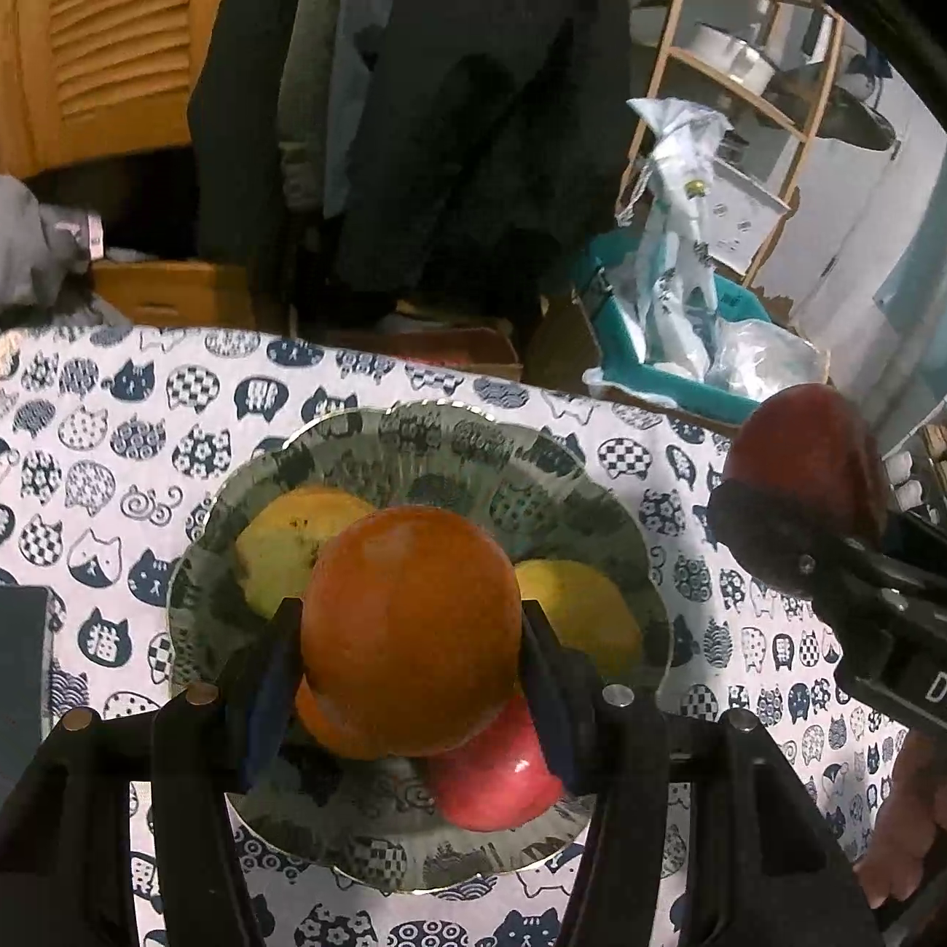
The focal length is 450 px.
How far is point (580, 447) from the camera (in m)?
0.30
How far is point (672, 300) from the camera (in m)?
0.42
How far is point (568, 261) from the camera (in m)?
0.48
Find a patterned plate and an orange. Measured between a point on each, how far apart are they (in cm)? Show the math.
Patterned plate: pixel (367, 820), depth ≈ 18.6 cm
Orange: pixel (411, 596), depth ≈ 9.0 cm
Difference across the image ≈ 15.1 cm
Depth difference = 18.6 − 9.0 = 9.6 cm
Straight-line distance = √(difference across the image² + depth difference²) = √(15.1² + 9.6²) = 17.9 cm
